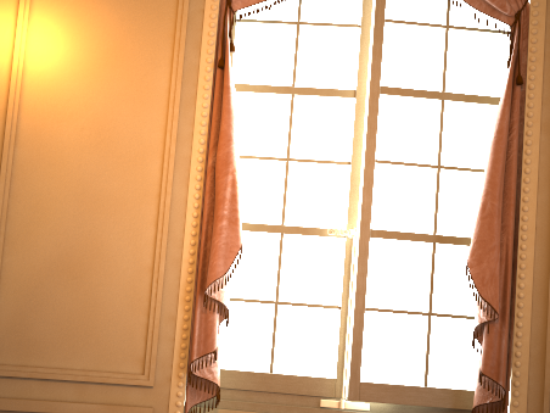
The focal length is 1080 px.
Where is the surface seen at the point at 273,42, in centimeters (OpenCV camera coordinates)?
(-1, -74, 484)

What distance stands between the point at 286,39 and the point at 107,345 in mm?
1568

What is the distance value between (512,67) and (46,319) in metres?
2.16

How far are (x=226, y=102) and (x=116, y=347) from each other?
1.10m

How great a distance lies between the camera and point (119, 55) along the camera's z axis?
14.8 ft

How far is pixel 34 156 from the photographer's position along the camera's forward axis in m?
4.39

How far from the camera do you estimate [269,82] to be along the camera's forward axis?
482 centimetres

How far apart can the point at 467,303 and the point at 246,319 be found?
0.95 meters

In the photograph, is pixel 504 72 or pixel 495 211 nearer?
pixel 495 211

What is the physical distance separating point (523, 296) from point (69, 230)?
1.85 m

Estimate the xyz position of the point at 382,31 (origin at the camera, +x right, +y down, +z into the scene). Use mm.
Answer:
(466, -759, 4670)

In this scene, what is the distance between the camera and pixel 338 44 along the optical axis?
15.8ft

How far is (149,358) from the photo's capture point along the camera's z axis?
4.40 m

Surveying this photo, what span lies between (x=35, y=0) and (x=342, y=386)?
2.07 meters

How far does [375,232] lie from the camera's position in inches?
180

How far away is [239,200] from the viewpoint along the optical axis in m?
4.41

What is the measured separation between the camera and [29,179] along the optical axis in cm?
437

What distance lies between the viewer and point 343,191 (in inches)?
186

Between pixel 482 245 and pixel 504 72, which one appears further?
pixel 504 72

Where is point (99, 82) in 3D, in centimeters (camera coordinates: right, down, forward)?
(-73, -52, 449)

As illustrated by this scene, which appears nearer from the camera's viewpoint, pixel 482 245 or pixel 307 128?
pixel 482 245
